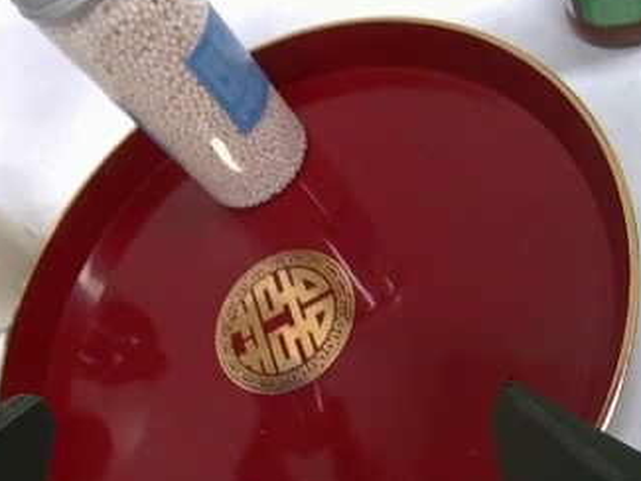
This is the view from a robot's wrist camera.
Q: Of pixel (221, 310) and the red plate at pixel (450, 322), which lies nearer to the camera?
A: the red plate at pixel (450, 322)
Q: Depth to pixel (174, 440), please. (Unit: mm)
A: 337 mm
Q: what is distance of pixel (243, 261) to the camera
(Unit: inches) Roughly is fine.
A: 15 in
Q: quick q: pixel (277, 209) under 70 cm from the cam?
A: yes
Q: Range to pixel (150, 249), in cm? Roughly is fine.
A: 41 cm
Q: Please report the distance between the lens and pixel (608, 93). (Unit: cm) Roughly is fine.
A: 33 cm
